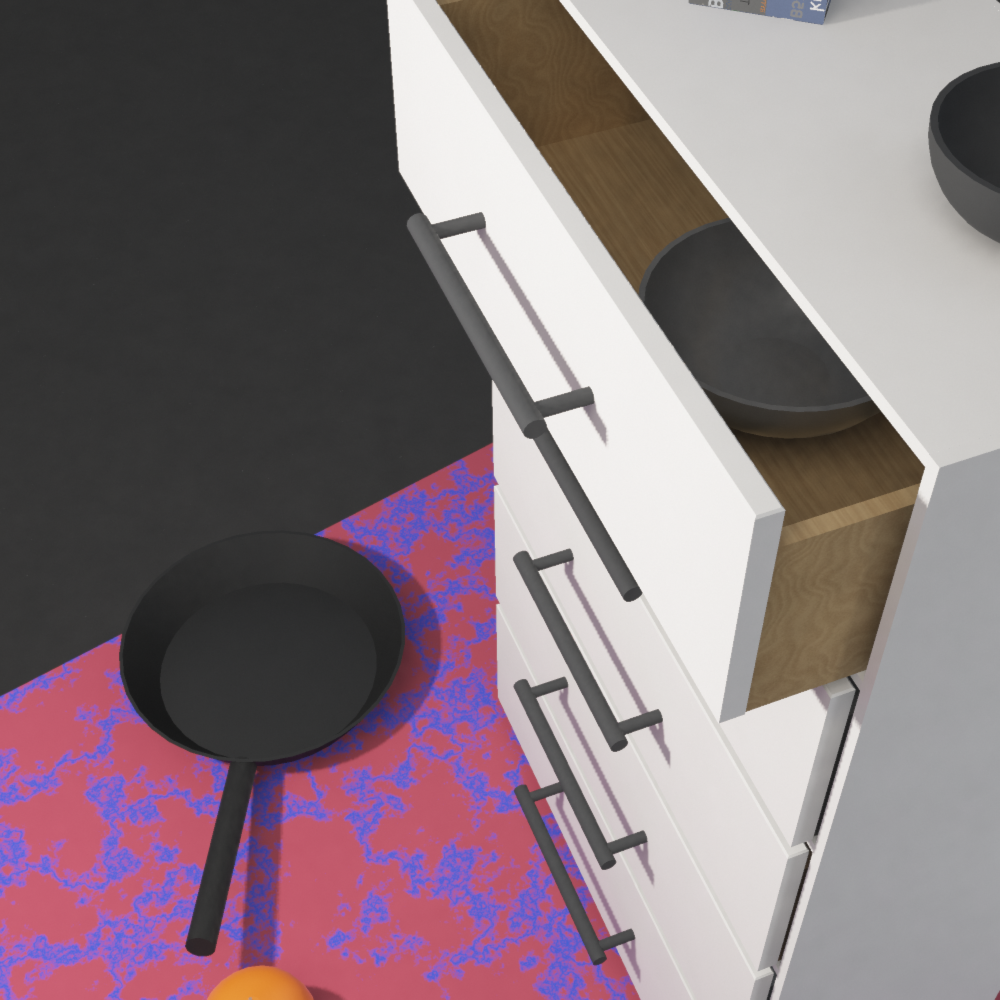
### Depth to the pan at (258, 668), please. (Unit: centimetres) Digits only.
133.4

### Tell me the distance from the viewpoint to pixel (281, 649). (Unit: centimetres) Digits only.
134.7

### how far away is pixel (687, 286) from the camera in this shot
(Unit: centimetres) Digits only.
76.9

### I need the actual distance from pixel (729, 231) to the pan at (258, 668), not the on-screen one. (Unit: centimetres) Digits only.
70.7

